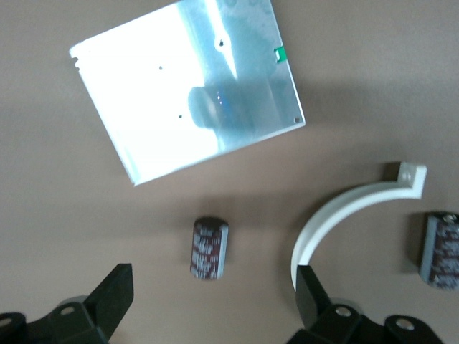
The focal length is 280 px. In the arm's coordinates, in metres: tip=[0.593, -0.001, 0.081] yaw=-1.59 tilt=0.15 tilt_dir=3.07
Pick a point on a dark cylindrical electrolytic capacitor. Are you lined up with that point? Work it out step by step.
Dark cylindrical electrolytic capacitor: at (211, 229)
Going straight down, the gripper lands at: (219, 232)
Offset right in the image ≈ -0.006 m
Offset up in the image ≈ 0.003 m
Image right, in the arm's axes = (cos(yaw), sin(yaw)) = (cos(-1.59), sin(-1.59)) = (-0.019, -1.000)
Image up, in the arm's axes = (-sin(yaw), cos(yaw)) = (1.000, -0.019)
Move = offset right × image right + offset up × image up = -0.006 × (-0.019, -1.000) + 0.003 × (1.000, -0.019) = (0.003, 0.006) m
New position = tip + move = (0.593, -0.001) + (0.003, 0.006) = (0.596, 0.005) m
Distance to move = √(0.003² + 0.006²) = 0.007 m
Lined up (within 0.02 m)? 0.007 < 0.02, so yes
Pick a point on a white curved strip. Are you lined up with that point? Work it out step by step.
White curved strip: at (409, 186)
Going straight down, the gripper lands at: (219, 232)
Offset right in the image ≈ 0.150 m
Offset up in the image ≈ 0.036 m
Image right, in the arm's axes = (cos(yaw), sin(yaw)) = (cos(-1.59), sin(-1.59)) = (-0.019, -1.000)
Image up, in the arm's axes = (-sin(yaw), cos(yaw)) = (1.000, -0.019)
Move = offset right × image right + offset up × image up = 0.150 × (-0.019, -1.000) + 0.036 × (1.000, -0.019) = (0.033, -0.151) m
New position = tip + move = (0.593, -0.001) + (0.033, -0.151) = (0.626, -0.152) m
Distance to move = √(0.033² + (-0.151)²) = 0.155 m
Lined up (within 0.02 m)? 0.155 ≥ 0.02, so no
